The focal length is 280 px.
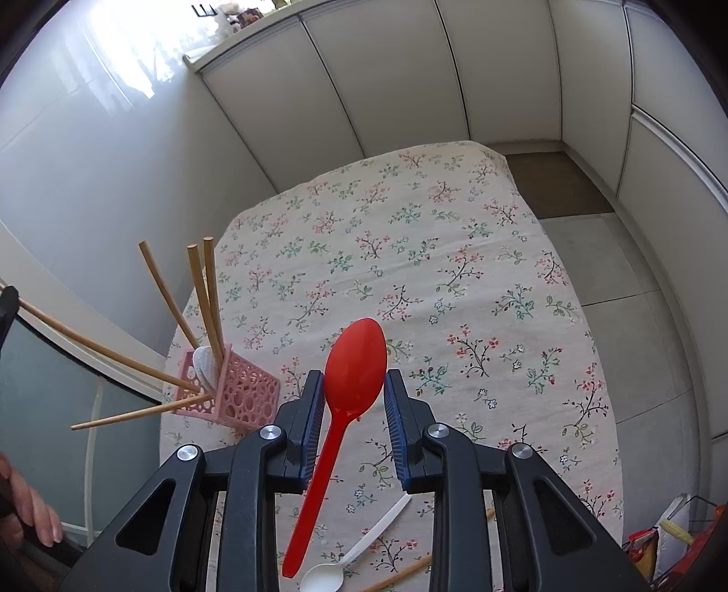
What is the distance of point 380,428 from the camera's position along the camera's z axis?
0.861ft

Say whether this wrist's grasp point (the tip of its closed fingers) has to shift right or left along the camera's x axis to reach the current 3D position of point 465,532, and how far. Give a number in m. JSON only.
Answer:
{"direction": "right", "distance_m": 0.022}

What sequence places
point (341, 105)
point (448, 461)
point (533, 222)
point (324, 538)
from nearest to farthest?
point (448, 461) < point (324, 538) < point (533, 222) < point (341, 105)

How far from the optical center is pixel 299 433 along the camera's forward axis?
3.03 inches

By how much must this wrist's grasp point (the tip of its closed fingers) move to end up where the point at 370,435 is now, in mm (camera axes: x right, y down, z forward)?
(14, 92, 132)

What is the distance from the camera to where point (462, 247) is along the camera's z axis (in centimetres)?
34.2

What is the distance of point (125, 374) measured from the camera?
323 millimetres

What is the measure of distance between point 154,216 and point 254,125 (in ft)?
1.798

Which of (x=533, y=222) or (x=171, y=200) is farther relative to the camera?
(x=171, y=200)

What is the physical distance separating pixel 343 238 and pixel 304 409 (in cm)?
37.3

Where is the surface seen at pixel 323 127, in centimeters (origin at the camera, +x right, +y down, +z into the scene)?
(-11.5, -64.0, 84.0)

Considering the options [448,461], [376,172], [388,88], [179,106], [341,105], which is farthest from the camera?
[341,105]

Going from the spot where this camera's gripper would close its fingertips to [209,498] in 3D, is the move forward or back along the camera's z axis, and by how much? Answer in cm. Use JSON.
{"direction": "back", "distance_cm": 7.1}

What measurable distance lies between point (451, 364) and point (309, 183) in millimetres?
484

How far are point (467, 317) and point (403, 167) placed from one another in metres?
0.332

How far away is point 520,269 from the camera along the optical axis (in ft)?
0.965

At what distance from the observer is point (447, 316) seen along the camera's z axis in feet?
0.976

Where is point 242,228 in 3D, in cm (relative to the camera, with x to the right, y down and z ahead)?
(-25.1, -17.5, 56.6)

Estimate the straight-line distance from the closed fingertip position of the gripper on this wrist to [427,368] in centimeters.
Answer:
16.8

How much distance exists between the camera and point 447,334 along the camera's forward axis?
0.289 metres

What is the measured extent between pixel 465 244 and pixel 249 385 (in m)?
0.315

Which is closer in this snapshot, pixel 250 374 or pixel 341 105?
pixel 250 374

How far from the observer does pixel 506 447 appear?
8.15 inches

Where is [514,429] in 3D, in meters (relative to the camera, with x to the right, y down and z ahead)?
(0.149, 0.114, 0.213)

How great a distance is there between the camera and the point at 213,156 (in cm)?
72.6

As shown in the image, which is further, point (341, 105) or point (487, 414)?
point (341, 105)

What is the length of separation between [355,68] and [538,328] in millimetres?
893
